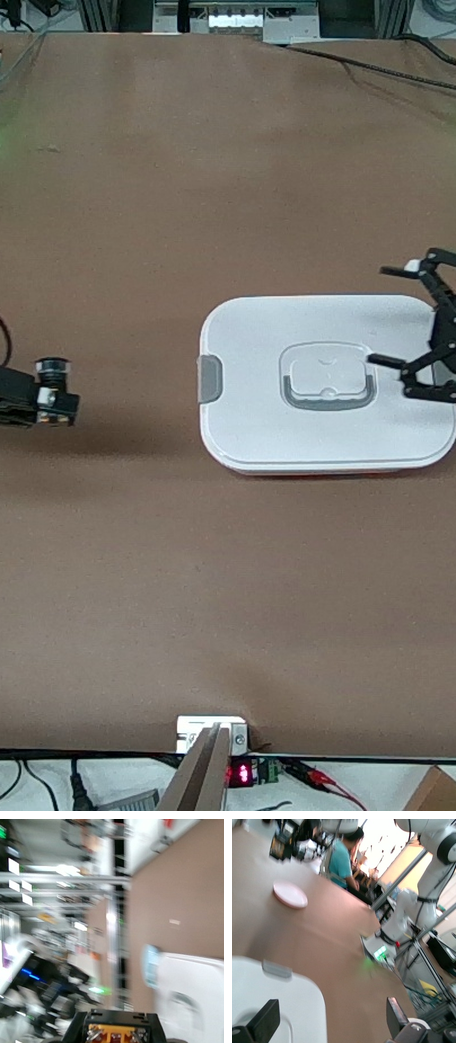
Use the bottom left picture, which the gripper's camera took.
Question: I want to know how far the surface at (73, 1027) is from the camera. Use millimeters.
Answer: 139 mm

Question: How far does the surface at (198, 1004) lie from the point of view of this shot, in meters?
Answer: 0.411 m

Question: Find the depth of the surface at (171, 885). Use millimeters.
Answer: 876 mm

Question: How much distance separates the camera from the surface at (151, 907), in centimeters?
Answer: 107.6 cm

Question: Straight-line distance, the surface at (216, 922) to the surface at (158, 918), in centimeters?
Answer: 39.9 cm

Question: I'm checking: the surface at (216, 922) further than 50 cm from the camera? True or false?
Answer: True

